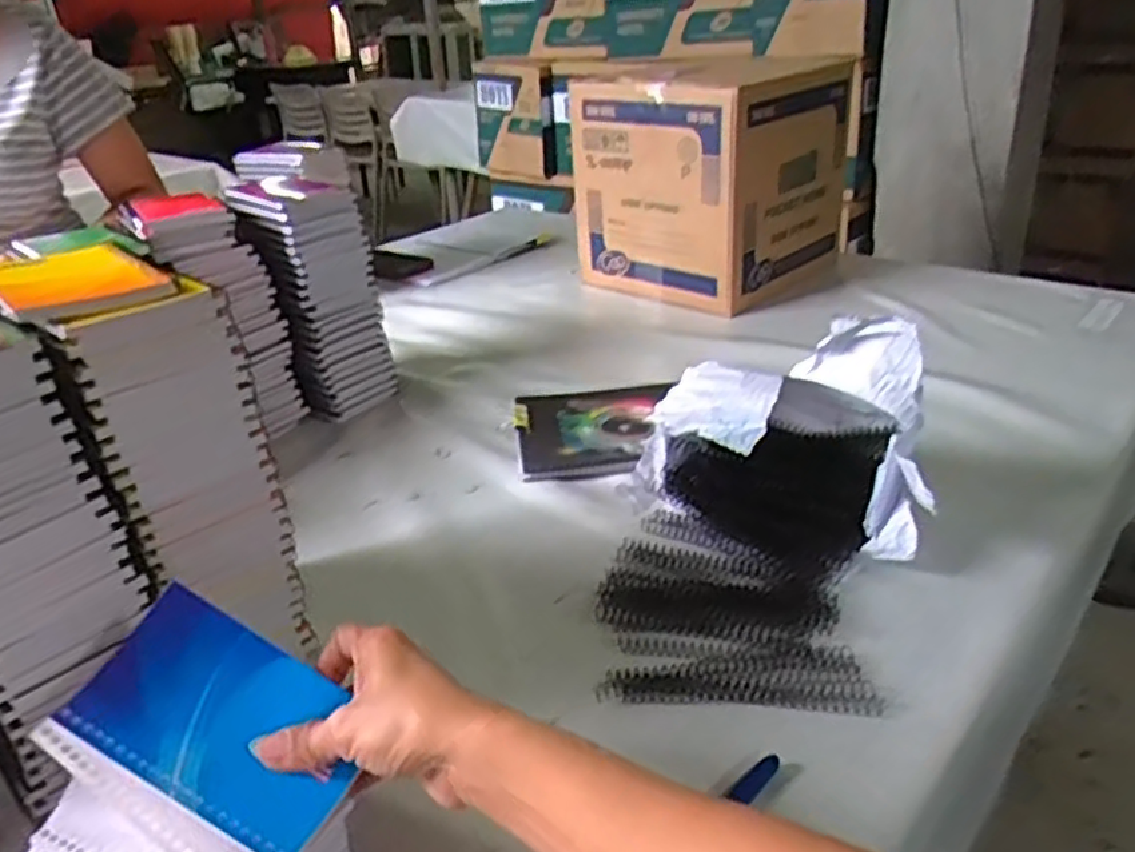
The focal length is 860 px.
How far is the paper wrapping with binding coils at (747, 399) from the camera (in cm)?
67.6
